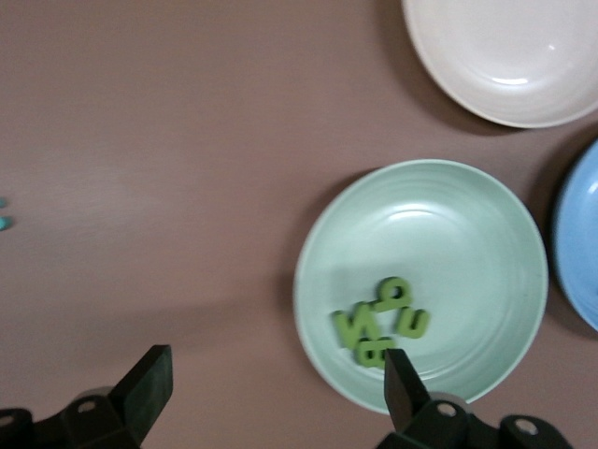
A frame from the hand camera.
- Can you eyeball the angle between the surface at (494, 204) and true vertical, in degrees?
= 49
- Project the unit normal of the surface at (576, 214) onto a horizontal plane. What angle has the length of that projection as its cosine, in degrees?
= 66
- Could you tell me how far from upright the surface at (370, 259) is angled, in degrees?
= 89
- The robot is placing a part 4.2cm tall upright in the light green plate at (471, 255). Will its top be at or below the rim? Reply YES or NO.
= NO
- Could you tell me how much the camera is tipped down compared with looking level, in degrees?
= 82
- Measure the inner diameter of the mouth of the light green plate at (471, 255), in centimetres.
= 18.6
